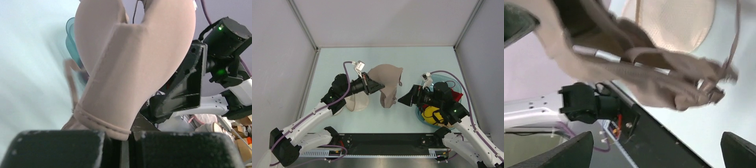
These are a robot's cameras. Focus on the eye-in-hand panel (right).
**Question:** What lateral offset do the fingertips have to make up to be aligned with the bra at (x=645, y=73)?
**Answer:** 0.6 cm to the left

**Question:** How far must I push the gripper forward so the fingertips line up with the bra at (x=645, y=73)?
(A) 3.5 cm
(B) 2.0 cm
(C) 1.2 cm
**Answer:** (A) 3.5 cm

